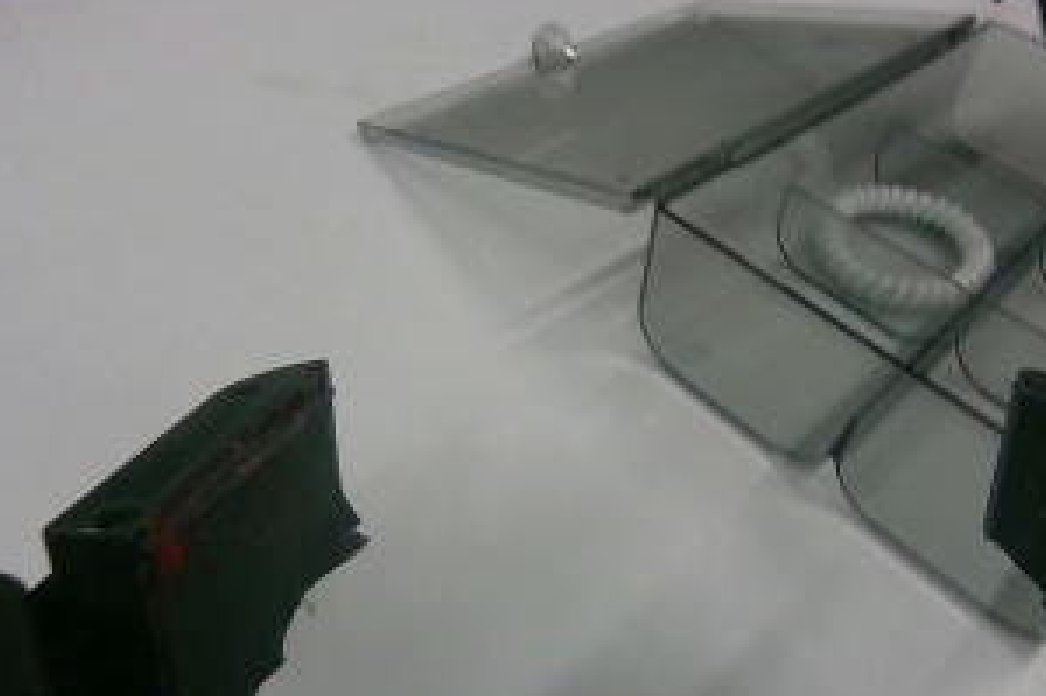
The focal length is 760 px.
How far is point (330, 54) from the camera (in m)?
0.290
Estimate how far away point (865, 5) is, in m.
0.380
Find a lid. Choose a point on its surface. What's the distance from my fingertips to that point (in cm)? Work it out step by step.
Where the fingertips would meet: pixel (659, 428), depth ≈ 11.4 cm
Lid: pixel (627, 113), depth ≈ 28.2 cm
Forward = object depth - fingertip depth = 28.2 - 11.4 = 16.8 cm
Right of the fingertips ≈ 0.3 cm
Down from the fingertips ≈ -10.6 cm
Total distance = √(forward² + right² + down²) = √(16.8² + 0.3² + (-10.6)²) = 19.9 cm
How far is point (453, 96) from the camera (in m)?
0.278
